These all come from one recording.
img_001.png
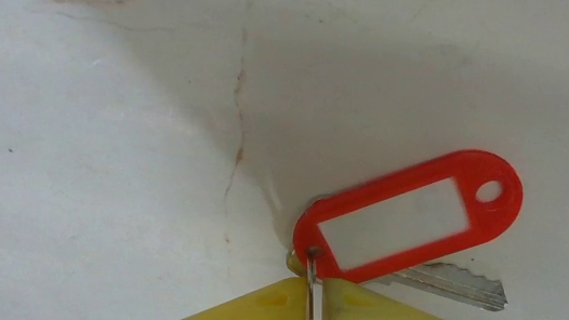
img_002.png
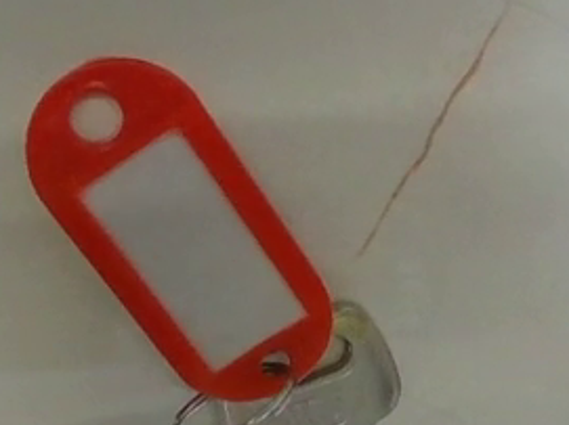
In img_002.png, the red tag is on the left.
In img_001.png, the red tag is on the right.
